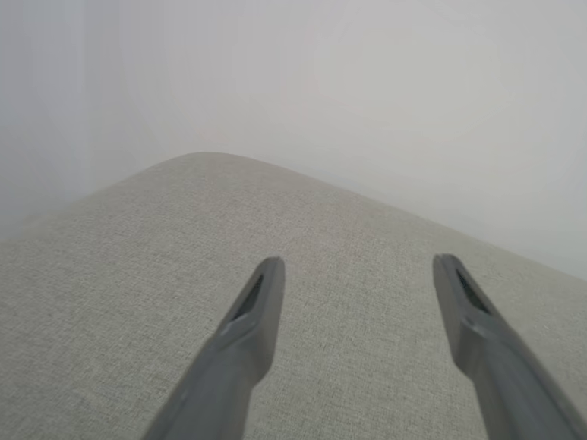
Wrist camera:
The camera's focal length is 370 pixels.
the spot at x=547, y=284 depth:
38 centimetres.
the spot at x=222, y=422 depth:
7 centimetres.
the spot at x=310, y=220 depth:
40 centimetres.
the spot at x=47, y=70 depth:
74 centimetres.
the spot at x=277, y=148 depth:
67 centimetres.
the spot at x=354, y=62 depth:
57 centimetres.
